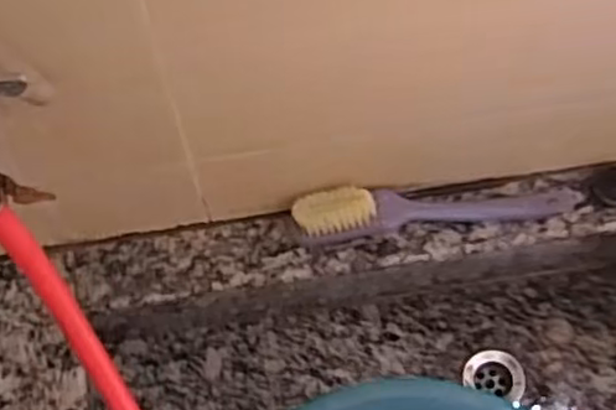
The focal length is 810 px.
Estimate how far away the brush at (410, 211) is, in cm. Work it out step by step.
Edge pixels: (294, 221), (571, 191)
Physical span across the view ≈ 22.3 cm
Span in the image = √((571 − 294)² + (221 − 191)²) = 279 px
Distance = focal length × physical span ÷ span in the image = 810 × 22.3 ÷ 279 = 64.7 cm
